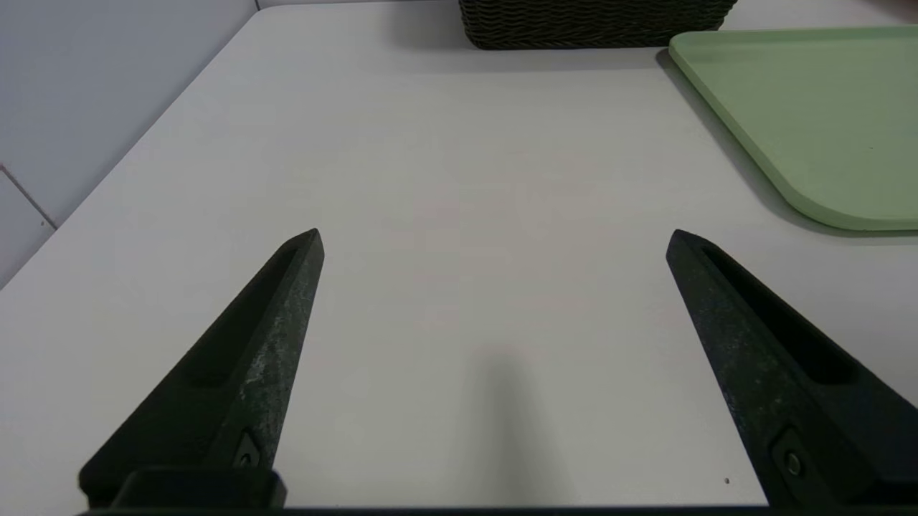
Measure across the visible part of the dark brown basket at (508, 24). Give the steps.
True size ≈ 23.1 cm
Opposite edges: (464, 24), (720, 24)
Size in the image = 720 − 464 = 256 px
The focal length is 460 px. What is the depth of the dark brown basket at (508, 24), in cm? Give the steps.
Depth = focal length × true size / size in the image = 460 × 23.1 / 256 = 41.5 cm
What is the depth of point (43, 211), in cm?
27.1
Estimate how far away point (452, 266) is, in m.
0.244
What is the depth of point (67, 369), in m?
0.208
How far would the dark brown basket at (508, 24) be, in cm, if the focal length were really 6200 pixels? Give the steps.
Depth = focal length × true size / size in the image = 6200 × 23.1 / 256 = 559.5 cm
